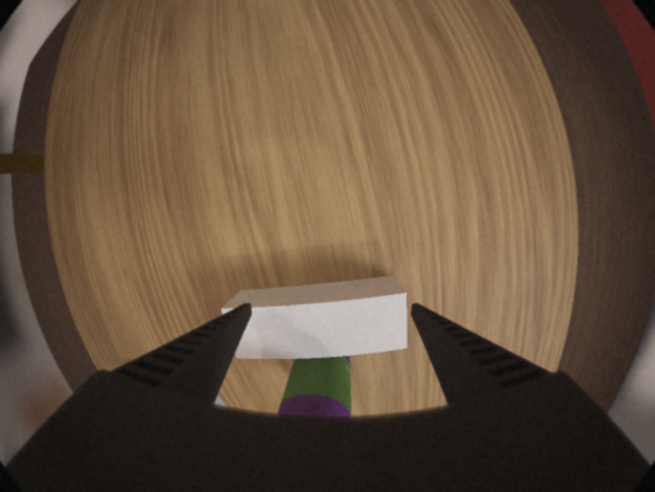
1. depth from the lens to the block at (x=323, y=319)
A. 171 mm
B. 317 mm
A.
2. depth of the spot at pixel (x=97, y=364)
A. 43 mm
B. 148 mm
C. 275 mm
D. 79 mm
C.
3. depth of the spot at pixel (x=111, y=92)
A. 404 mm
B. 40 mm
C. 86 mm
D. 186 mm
D.
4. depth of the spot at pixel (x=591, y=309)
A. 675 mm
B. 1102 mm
B.
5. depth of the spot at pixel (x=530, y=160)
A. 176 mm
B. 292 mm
A.
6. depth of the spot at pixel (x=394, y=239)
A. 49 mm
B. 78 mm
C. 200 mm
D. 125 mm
C.
